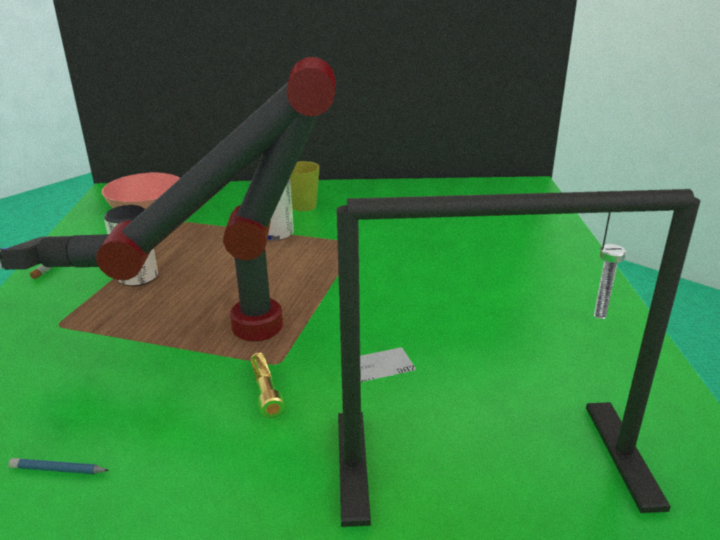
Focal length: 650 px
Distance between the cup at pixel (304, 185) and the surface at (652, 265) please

7.1 ft

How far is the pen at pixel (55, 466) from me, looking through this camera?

2.4 ft

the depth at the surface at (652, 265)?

9.6 ft

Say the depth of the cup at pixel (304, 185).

4.3 ft

